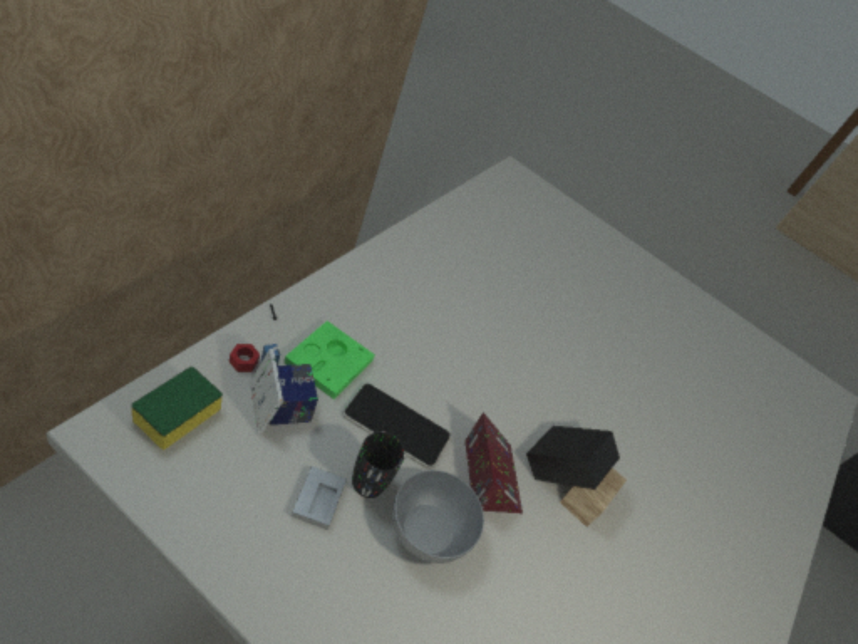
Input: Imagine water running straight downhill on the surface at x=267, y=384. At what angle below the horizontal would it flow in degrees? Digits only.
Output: 75
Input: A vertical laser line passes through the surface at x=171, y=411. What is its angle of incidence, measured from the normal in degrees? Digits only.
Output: 0
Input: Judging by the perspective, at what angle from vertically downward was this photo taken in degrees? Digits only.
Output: 45
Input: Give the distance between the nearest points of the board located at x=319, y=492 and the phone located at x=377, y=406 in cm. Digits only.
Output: 9
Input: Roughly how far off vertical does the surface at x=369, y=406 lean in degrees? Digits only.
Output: 90
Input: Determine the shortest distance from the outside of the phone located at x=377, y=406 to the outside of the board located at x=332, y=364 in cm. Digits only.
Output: 2
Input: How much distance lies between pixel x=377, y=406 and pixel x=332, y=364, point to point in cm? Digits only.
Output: 10
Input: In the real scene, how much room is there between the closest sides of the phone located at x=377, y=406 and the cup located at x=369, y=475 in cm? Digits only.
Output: 4
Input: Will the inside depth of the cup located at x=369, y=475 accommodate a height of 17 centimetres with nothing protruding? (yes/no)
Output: no
